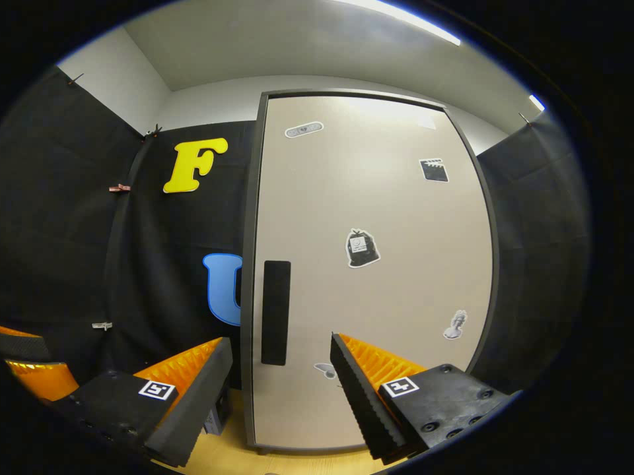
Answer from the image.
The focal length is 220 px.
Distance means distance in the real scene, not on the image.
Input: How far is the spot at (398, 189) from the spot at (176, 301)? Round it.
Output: 83 cm
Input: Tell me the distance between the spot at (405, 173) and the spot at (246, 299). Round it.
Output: 30 cm
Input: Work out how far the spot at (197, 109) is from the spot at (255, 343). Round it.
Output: 140 cm
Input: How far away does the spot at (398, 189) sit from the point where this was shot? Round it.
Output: 28 cm
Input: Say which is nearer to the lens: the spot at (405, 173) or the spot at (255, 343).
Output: the spot at (255, 343)
